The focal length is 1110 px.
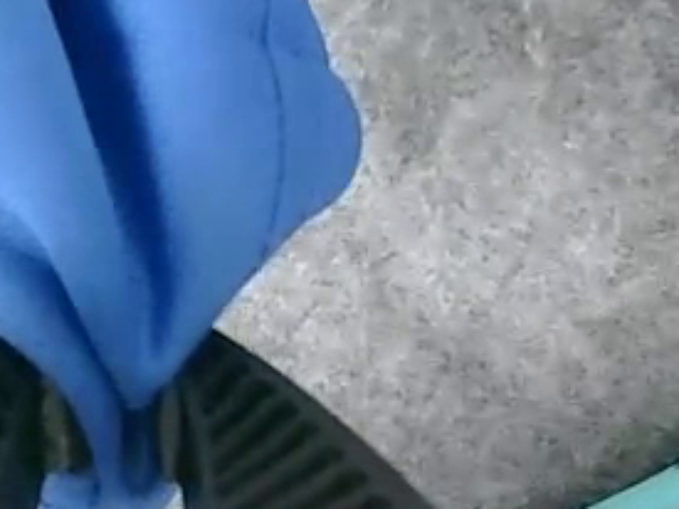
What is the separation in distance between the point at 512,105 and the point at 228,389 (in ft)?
0.36

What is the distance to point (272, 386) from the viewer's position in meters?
0.12

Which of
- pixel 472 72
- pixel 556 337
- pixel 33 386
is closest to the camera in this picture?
pixel 33 386

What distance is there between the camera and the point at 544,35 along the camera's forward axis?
20.4cm

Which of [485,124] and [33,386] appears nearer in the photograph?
[33,386]

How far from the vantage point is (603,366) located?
0.777 feet

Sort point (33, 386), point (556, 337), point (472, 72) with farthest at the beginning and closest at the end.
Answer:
point (556, 337) > point (472, 72) > point (33, 386)

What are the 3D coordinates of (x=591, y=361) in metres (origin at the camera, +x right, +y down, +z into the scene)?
(0.050, 0.021, 0.236)

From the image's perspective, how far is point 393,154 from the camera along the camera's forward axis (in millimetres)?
209

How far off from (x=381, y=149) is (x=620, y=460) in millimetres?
89

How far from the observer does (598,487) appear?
0.25 meters

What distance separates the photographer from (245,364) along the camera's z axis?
0.12 metres

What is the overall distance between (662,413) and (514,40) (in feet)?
0.29

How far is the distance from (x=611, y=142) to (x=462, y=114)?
29 millimetres

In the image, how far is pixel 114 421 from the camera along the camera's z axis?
122 mm

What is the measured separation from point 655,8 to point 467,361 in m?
0.08

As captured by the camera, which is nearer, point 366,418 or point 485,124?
point 485,124

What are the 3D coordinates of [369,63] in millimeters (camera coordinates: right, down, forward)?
(5, -35, 201)

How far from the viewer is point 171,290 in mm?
121

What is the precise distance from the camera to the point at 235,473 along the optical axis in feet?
0.35

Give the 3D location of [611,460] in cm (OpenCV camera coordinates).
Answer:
(5.6, 4.2, 24.7)

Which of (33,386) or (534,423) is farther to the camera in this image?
(534,423)
